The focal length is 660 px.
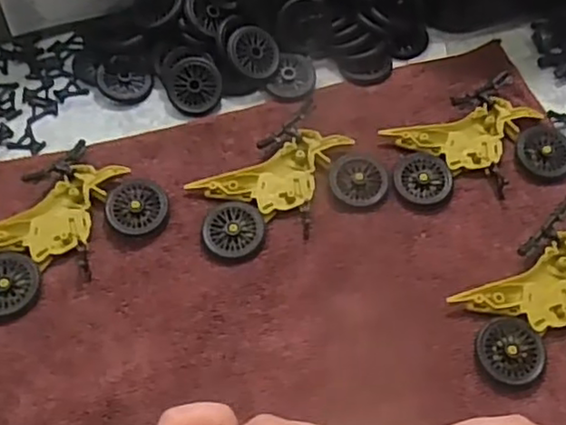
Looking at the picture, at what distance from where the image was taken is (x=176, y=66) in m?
0.452

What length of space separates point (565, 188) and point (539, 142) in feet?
0.112

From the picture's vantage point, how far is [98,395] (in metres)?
0.347

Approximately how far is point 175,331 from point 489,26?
33.3 centimetres

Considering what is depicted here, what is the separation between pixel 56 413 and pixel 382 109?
0.276m

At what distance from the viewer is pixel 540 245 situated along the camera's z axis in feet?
1.271

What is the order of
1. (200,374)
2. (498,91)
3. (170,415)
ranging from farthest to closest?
1. (498,91)
2. (200,374)
3. (170,415)

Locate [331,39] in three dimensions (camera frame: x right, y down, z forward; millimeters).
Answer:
(34, -123, 465)

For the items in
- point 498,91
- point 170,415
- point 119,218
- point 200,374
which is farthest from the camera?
point 498,91

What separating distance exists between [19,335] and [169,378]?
8.7cm

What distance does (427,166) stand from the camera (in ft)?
1.372

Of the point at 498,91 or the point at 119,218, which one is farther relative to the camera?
the point at 498,91

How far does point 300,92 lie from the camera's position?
45.9 centimetres

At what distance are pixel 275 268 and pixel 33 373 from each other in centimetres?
14.4

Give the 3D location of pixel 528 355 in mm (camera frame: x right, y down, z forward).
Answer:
(134, 78, 358)

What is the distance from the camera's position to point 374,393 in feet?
1.159

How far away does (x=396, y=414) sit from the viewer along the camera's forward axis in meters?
0.348

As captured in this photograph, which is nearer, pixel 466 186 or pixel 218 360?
pixel 218 360

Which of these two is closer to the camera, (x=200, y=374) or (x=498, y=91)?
(x=200, y=374)

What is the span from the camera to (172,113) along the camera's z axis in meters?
0.454

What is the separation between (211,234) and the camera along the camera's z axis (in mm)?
395

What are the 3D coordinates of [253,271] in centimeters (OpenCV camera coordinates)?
(-1.7, 3.5, 38.8)

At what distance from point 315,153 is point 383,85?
8.4 cm
